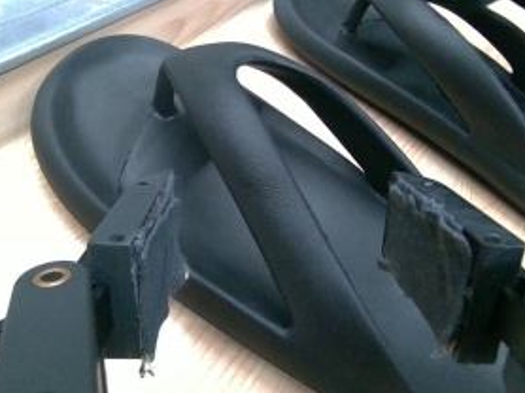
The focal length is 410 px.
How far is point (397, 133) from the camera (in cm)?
27.1
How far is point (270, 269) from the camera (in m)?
0.152
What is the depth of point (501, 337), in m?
0.075
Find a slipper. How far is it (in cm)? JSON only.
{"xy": [146, 110], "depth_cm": 20.6}
